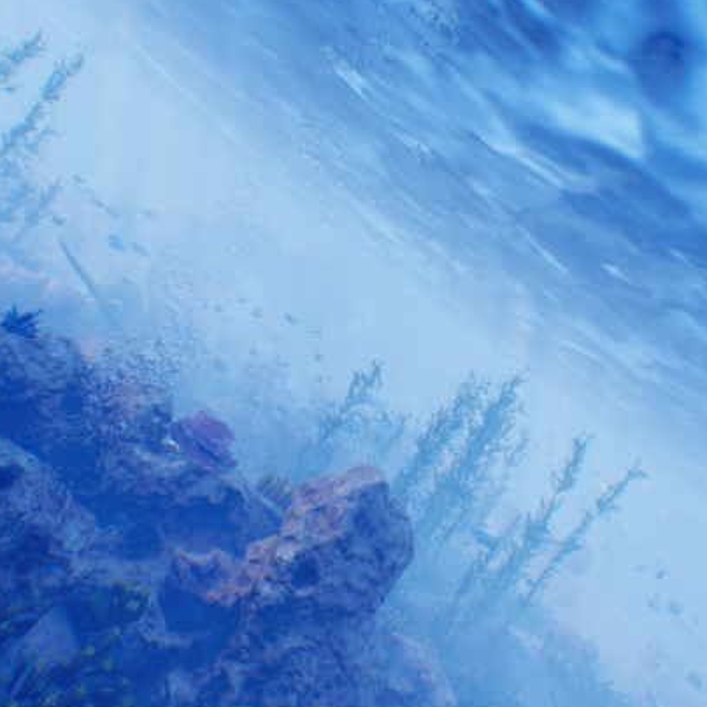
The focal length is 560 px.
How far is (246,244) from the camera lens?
147 feet

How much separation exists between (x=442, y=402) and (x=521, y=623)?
135 ft

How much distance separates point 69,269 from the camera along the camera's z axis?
32.5 meters

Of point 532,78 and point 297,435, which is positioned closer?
point 532,78

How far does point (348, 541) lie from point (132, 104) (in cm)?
8101

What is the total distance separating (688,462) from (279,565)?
38.7 metres

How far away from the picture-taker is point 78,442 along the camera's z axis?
970 centimetres

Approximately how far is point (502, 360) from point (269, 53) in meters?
42.0

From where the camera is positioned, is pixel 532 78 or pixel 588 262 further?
pixel 588 262

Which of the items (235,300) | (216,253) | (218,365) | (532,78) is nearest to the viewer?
(532,78)

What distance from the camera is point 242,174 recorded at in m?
62.1

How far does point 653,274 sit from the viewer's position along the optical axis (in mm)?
15564

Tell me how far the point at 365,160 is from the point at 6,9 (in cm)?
7691

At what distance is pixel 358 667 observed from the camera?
29.3 ft

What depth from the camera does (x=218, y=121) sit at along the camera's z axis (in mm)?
41603

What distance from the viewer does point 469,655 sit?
17.3 metres

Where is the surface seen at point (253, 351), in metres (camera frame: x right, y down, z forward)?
(-4.15, -0.14, 23.69)

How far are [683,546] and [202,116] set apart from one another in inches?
2089

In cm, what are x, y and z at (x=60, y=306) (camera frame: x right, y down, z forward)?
(-935, -157, 1830)

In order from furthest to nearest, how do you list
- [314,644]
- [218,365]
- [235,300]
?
[235,300] → [218,365] → [314,644]

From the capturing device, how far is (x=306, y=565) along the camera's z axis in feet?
28.1

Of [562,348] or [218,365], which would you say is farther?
[562,348]

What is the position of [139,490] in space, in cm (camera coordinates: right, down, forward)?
(-354, 224, 961)
